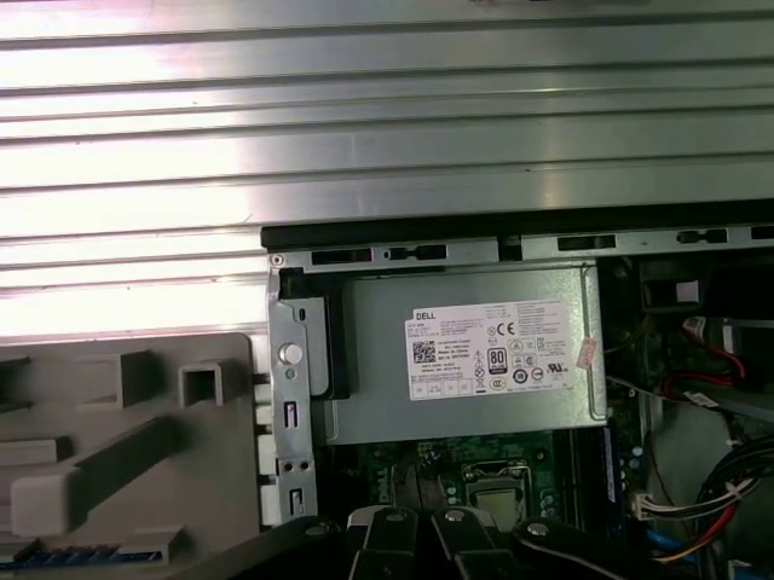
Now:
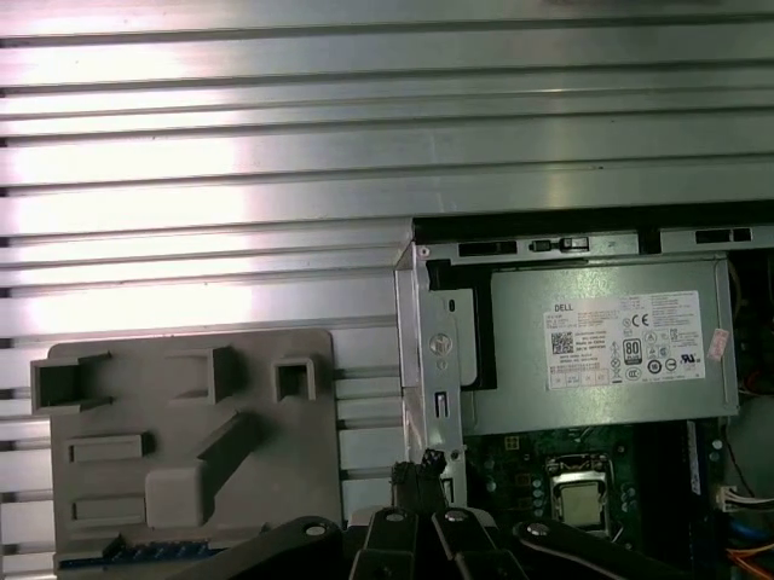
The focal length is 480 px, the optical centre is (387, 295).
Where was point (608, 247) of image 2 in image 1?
[467, 254]
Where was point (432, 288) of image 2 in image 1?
[282, 297]
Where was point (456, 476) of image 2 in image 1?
[305, 487]
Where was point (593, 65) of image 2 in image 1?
[518, 67]
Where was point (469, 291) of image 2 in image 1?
[321, 300]
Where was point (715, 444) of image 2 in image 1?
[635, 451]
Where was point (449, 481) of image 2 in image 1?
[298, 492]
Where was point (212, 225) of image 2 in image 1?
[132, 230]
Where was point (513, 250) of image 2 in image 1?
[368, 258]
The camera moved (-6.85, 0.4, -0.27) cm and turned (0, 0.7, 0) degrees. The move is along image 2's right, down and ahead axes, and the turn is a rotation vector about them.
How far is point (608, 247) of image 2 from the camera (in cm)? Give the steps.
Match in image 1: (467, 254)
Lens distortion: small
Without the rotation = (467, 254) rotated by (0, -0.7, 0) degrees = (461, 254)
Disparity in x = 461 - 608 = -147 px
Pixels from centre = 461 - 387 = 74 px
Depth = (focal length · move right - pixels from centre · move ahead) / disparity = (480 · (-6.85) - 74 · (-0.27)) / (-147) = (-3288 - (-19.98)) / (-147) = -3268.02 / (-147) = 22.2 cm
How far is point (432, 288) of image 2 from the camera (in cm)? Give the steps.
Match in image 1: (282, 297)
Lens distortion: small
Without the rotation = (282, 297) rotated by (0, -0.7, 0) degrees = (276, 297)
Disparity in x = 276 - 432 = -156 px
Pixels from centre = 276 - 387 = -111 px
Depth = (focal length · move right - pixels from centre · move ahead) / disparity = (480 · (-6.85) - (-111) · (-0.27)) / (-156) = (-3288 - 29.97) / (-156) = -3317.97 / (-156) = 21.3 cm
